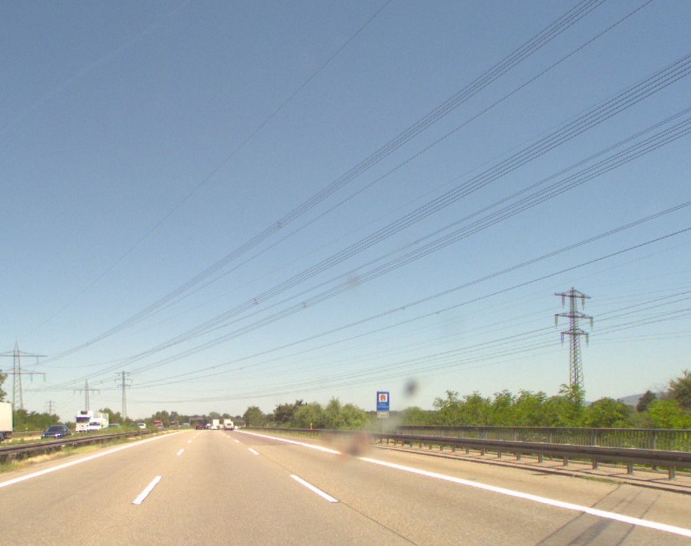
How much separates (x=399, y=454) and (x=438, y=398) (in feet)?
55.5

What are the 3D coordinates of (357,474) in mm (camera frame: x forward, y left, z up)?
(17176, -341, -5418)

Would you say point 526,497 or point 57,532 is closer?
point 57,532

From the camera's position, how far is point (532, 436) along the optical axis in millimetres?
22549

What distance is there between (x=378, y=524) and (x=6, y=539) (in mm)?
5133

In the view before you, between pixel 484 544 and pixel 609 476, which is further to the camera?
pixel 609 476

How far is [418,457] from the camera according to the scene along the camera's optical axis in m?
24.9

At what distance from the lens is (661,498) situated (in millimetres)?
12184

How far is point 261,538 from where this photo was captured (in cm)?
750

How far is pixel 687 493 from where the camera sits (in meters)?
13.0

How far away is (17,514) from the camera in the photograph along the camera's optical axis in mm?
8899

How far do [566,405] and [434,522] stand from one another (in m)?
19.3

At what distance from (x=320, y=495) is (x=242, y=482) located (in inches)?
134

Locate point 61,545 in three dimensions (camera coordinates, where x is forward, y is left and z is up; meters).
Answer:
(6.73, 3.43, -3.21)

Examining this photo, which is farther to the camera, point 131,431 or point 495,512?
point 131,431

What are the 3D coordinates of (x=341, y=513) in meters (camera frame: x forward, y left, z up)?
(9.80, 0.03, -3.76)

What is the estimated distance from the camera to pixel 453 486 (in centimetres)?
1415

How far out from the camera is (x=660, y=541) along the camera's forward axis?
7969mm

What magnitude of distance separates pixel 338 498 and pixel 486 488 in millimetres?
3505

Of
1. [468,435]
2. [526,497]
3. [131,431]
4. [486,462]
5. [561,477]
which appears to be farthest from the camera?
[131,431]

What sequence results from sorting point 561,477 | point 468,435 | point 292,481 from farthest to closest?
point 468,435, point 561,477, point 292,481

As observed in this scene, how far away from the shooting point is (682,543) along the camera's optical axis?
7.90m

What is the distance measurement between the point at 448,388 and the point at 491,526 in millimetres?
33162
